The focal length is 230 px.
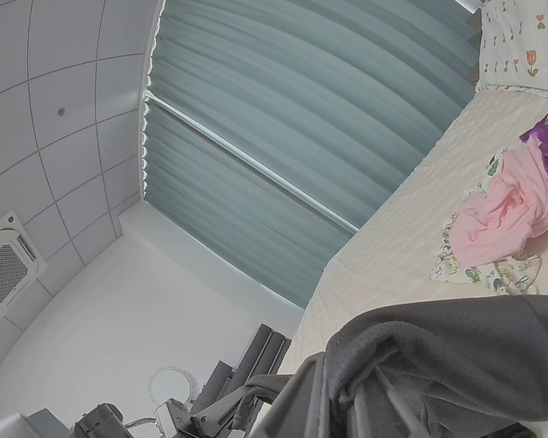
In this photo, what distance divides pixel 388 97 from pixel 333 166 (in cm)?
64.9

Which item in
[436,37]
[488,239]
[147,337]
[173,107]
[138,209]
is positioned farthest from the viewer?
[138,209]

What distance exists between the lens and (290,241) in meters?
2.387

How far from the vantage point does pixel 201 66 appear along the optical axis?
179.9 centimetres

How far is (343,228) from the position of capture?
1967 millimetres

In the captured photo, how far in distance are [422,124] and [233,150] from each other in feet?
5.142

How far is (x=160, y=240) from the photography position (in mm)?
3015

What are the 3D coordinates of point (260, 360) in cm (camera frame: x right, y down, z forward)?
(-21.1, 158.7, 237.6)

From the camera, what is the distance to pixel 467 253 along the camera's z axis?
312mm

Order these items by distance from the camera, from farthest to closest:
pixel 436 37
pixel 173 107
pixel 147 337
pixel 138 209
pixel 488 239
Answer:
pixel 138 209 → pixel 147 337 → pixel 173 107 → pixel 436 37 → pixel 488 239

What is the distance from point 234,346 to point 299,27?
3197 mm

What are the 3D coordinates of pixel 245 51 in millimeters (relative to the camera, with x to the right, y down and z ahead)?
(-272, -1256, 1566)

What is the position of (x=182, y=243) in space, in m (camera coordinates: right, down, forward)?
(-1.232, 0.314, 3.082)

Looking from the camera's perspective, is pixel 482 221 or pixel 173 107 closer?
pixel 482 221

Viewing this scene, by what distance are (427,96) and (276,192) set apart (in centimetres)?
144.6

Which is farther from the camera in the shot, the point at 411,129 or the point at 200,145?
the point at 200,145

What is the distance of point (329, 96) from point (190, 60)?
129.9cm

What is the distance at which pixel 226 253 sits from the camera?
9.960 feet

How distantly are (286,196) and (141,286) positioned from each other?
224.7 cm

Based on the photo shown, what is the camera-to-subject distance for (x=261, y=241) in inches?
101.96

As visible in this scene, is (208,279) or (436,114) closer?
(436,114)

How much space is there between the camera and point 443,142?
90.7cm

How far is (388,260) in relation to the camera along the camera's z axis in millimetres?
780
